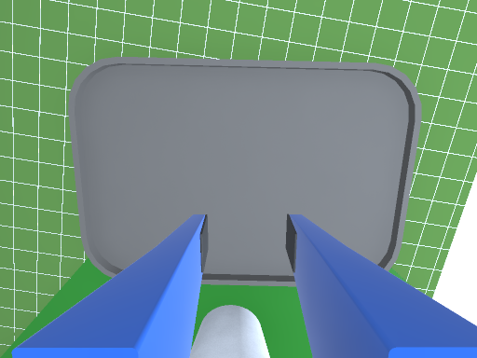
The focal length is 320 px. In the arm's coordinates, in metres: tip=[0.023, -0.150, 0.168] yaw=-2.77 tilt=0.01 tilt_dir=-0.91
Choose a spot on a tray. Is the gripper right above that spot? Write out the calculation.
Tray: at (241, 158)
Where the gripper would land: (244, 176)
Gap right in the image: about -0.002 m
Gap up in the image: about 0.012 m
Image right, in the arm's axes = (cos(yaw), sin(yaw)) = (cos(-2.77), sin(-2.77)) = (-0.932, -0.363)
Image up, in the arm's axes = (-sin(yaw), cos(yaw)) = (0.363, -0.932)
Move = gap right * image right + gap up * image up = -0.002 * (-0.932, -0.363) + 0.012 * (0.363, -0.932) = (0.006, -0.010) m
Goal = tip + move = (0.023, -0.150) + (0.006, -0.010) = (0.029, -0.160) m
Length of the move = sqrt(0.006^2 + (-0.010)^2) = 0.012 m
Lined up (within 0.02 m)? 0.012 < 0.02, so yes
